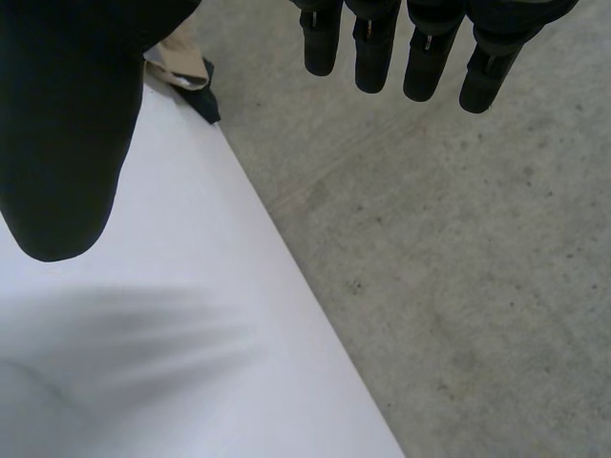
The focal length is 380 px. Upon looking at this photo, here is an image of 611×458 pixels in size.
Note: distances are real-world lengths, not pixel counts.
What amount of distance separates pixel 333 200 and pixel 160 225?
0.385m

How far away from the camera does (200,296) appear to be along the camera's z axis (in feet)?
1.127

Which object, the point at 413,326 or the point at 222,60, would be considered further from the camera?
the point at 222,60

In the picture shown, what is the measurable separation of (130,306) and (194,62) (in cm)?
50.0

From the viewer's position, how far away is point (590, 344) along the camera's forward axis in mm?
521

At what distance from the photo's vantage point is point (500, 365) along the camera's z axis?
0.555m

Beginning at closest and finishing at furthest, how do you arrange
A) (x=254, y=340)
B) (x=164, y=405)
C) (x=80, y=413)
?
(x=80, y=413)
(x=164, y=405)
(x=254, y=340)

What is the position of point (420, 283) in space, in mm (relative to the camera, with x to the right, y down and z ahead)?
(193, 94, 612)

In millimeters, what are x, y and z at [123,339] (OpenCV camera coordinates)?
(-114, 72, 239)

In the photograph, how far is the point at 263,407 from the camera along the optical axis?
1.068ft

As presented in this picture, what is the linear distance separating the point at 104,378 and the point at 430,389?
0.513m

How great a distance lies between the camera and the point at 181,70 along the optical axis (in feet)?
2.016

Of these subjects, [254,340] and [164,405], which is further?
[254,340]

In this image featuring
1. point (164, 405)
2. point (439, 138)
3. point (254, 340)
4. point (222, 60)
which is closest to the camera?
point (164, 405)

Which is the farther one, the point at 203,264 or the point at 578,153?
the point at 578,153

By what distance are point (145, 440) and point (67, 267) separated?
114 millimetres

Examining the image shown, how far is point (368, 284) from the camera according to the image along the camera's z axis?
2.107ft

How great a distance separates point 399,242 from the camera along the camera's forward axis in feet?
2.081

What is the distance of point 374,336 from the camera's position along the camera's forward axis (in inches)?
24.58

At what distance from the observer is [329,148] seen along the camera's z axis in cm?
70.6

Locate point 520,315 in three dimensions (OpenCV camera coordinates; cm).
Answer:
(32.5, 13.3, 55.6)

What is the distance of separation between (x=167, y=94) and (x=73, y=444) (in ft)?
1.839

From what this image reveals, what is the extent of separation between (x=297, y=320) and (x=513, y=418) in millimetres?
346
